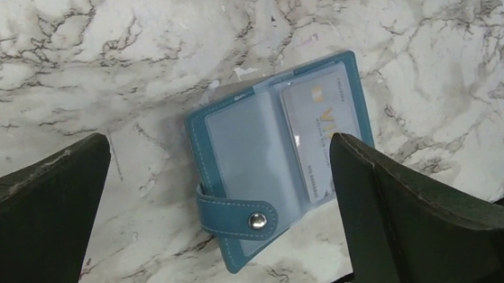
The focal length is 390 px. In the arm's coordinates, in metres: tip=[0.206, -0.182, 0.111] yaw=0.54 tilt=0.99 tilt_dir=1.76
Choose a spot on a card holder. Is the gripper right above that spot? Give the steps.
Card holder: pixel (259, 203)
Spot straight below the gripper: (150, 128)
Gap right in the picture ≈ 0.043 m
Gap up in the picture ≈ -0.037 m
Picture right, in the arm's axes = (cos(yaw), sin(yaw)) = (cos(0.54), sin(0.54)) = (0.858, 0.514)
Picture up, in the arm's axes = (-sin(yaw), cos(yaw)) = (-0.514, 0.858)
Move = gap right × picture right + gap up × picture up = 0.043 × (0.858, 0.514) + (-0.037) × (-0.514, 0.858) = (0.056, -0.010) m
Target = tip + move = (0.206, -0.182) + (0.056, -0.010) = (0.262, -0.192) m
Distance to move = √(0.056² + (-0.010)²) = 0.057 m
Lined up (within 0.02 m)? 0.057 ≥ 0.02, so no
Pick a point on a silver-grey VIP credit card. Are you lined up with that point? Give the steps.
Silver-grey VIP credit card: pixel (316, 99)
Spot straight below the gripper: (150, 128)
Gap right in the picture ≈ 0.117 m
Gap up in the picture ≈ 0.018 m
Picture right, in the arm's axes = (cos(yaw), sin(yaw)) = (cos(0.54), sin(0.54)) = (0.858, 0.514)
Picture up, in the arm's axes = (-sin(yaw), cos(yaw)) = (-0.514, 0.858)
Move = gap right × picture right + gap up × picture up = 0.117 × (0.858, 0.514) + 0.018 × (-0.514, 0.858) = (0.091, 0.076) m
Target = tip + move = (0.206, -0.182) + (0.091, 0.076) = (0.297, -0.106) m
Distance to move = √(0.091² + 0.076²) = 0.119 m
Lined up (within 0.02 m)? 0.119 ≥ 0.02, so no
